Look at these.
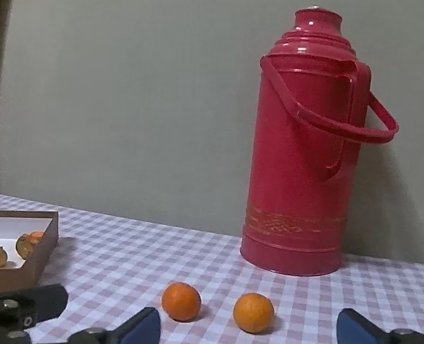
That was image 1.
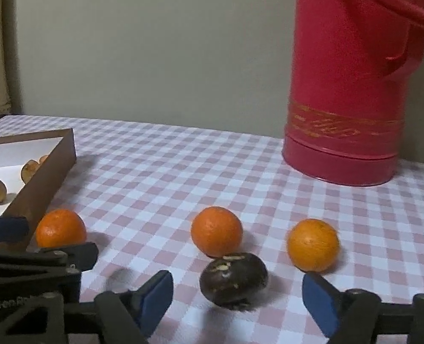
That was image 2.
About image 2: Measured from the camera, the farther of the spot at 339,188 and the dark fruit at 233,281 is the spot at 339,188.
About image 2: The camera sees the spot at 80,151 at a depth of 42.5cm.
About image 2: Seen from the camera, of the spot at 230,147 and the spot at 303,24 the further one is the spot at 230,147.
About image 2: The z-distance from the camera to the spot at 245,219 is 27.3cm.
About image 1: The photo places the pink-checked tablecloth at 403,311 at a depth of 34.5cm.
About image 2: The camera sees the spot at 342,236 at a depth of 24.5cm.
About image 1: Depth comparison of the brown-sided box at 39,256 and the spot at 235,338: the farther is the brown-sided box at 39,256.
